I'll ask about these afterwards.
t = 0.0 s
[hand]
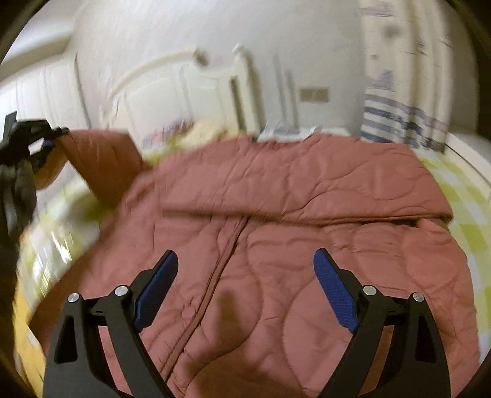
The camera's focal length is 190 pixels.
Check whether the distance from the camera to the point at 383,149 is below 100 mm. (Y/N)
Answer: N.
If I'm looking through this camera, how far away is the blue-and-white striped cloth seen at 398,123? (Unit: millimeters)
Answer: 516 mm.
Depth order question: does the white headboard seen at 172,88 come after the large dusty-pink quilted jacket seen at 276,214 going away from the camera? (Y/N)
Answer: Y.
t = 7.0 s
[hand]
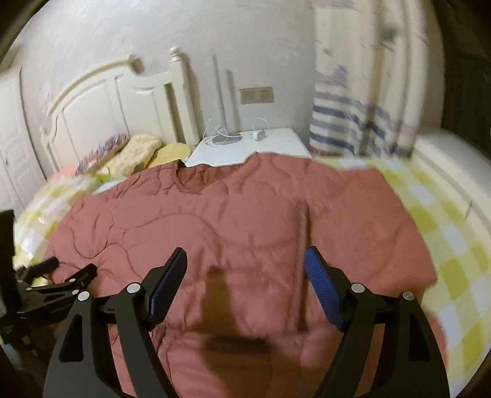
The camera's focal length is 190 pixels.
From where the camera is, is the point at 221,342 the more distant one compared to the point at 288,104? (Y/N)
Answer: N.
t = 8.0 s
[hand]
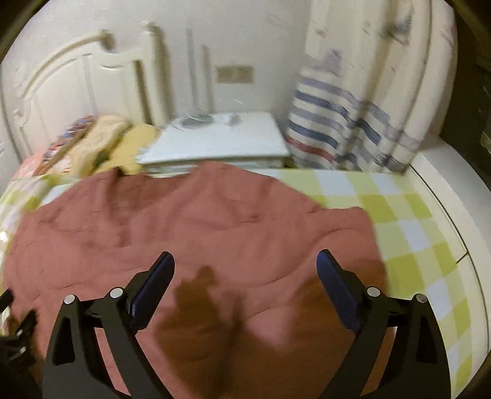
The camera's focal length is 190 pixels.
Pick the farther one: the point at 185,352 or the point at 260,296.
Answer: The point at 260,296.
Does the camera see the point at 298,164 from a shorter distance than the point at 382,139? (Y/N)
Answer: N.
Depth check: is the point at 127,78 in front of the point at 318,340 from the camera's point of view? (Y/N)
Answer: N.
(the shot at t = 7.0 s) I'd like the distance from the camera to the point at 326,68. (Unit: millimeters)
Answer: 544 mm.
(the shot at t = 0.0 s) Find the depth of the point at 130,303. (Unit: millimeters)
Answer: 60 mm.
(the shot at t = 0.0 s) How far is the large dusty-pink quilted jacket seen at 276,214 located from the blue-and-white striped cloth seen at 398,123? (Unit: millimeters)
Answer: 736 mm.
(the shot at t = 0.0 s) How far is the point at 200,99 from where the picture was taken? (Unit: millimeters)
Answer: 1059 mm.
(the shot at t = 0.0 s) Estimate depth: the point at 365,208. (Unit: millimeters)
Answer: 155 mm.
